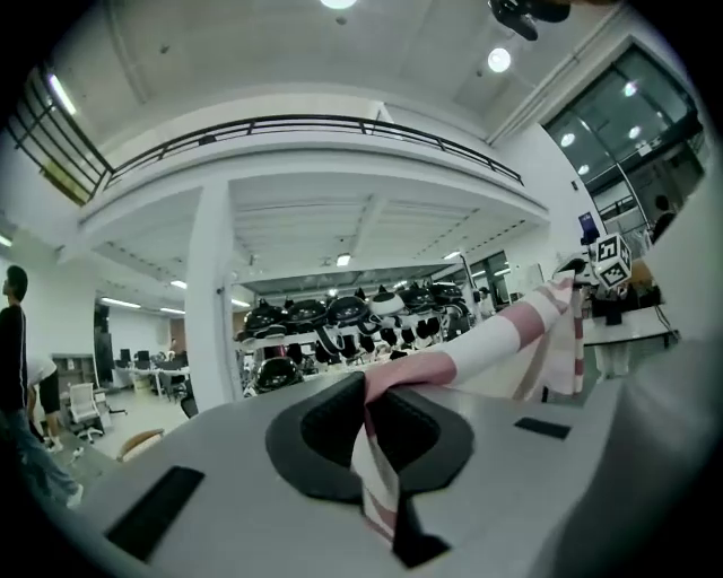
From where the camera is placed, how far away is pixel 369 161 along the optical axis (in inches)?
52.33

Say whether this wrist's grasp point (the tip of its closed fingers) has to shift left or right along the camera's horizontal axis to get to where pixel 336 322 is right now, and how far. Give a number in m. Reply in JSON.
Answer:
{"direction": "left", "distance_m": 0.193}

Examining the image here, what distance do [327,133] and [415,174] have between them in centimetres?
88.5

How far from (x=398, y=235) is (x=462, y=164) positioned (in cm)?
167.9

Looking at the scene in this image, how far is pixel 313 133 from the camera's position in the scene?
3.762 ft

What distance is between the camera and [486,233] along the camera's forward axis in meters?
3.521

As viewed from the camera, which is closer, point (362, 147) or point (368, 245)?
point (362, 147)

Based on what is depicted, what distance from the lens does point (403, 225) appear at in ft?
9.038

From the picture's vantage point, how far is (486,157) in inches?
95.89

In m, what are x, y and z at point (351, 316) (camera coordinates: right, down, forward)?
(-0.080, 0.197, 1.097)

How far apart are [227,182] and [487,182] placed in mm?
2880

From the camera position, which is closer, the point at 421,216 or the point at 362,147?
the point at 362,147

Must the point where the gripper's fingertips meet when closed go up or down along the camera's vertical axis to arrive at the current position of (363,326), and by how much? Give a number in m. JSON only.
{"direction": "down", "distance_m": 0.200}

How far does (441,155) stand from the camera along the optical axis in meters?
1.496

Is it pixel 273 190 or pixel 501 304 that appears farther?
pixel 501 304

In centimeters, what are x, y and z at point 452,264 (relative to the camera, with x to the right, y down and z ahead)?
(84.8, -20.9, 153.8)

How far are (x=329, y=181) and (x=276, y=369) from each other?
1512 mm

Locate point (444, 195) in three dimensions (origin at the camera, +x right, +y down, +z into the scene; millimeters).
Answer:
(901, -1019, 1693)

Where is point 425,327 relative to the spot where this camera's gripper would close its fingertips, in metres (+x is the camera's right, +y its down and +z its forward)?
(0.697, 0.429, 1.778)

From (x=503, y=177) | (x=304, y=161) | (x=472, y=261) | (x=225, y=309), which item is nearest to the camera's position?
(x=225, y=309)

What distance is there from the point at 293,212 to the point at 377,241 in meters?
1.711

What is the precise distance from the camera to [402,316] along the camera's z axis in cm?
114.7

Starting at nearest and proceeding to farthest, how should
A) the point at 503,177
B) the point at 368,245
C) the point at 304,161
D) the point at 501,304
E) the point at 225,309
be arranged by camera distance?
the point at 225,309, the point at 304,161, the point at 503,177, the point at 368,245, the point at 501,304

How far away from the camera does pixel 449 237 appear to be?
11.538 feet

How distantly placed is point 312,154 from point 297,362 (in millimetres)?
1821

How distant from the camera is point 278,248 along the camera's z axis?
2754mm

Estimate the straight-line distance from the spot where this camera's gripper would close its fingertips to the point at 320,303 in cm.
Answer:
117.0
